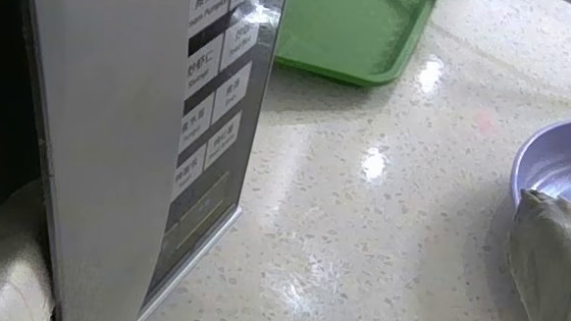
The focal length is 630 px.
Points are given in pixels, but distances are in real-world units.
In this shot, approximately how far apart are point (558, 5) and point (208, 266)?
41.1 centimetres

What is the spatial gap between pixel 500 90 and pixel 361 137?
0.126 m

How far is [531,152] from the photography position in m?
0.356

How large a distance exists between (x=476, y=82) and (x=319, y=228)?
19.0cm

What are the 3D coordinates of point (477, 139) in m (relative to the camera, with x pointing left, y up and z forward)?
(-0.114, 0.011, 0.395)

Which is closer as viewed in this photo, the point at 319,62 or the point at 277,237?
the point at 277,237

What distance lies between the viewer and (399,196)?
0.341 meters

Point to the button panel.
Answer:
(216,99)

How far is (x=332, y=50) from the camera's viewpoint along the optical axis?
0.424 m

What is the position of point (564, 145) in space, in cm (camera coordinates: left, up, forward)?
(-15.8, 0.7, 37.8)

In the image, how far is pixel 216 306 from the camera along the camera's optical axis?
0.861 feet

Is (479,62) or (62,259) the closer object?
(62,259)

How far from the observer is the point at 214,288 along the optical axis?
0.269 m

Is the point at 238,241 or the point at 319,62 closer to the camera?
the point at 238,241

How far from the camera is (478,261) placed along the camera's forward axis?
1.049 ft

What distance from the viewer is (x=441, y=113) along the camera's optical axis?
1.327ft

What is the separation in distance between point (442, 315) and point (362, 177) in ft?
0.289

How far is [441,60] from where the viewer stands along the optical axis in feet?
1.480
